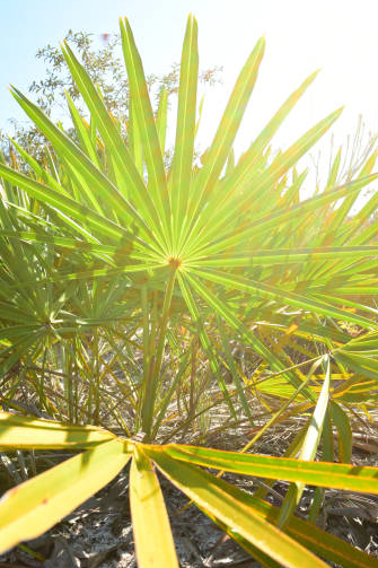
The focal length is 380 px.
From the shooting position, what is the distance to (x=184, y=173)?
2.26 ft

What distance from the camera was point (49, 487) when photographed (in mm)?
371

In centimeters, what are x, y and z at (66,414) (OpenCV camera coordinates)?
(-44, 46, 137)

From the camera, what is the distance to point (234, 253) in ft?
2.55

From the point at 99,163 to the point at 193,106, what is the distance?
21.2 inches

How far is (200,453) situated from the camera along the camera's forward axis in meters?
0.51

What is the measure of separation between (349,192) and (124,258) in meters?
0.47

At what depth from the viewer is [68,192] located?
1.04 metres

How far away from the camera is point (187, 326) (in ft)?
4.11

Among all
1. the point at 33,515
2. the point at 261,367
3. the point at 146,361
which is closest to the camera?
the point at 33,515

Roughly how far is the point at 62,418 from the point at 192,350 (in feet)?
1.59

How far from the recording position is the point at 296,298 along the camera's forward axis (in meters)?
0.77

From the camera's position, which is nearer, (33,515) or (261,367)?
(33,515)

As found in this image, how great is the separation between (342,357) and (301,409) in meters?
0.17

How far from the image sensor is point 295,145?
0.73 m

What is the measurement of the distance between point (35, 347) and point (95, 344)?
0.73 feet

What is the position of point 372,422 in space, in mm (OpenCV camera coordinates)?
(510, 384, 1101)

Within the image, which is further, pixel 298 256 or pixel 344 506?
pixel 344 506

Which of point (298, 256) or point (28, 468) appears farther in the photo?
point (28, 468)

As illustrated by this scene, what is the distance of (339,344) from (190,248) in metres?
0.62

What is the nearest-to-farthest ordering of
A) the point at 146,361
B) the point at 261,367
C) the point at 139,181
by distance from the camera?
1. the point at 139,181
2. the point at 146,361
3. the point at 261,367

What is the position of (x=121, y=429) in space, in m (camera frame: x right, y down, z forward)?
(-0.21, 0.45, 1.20)

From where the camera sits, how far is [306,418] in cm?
130
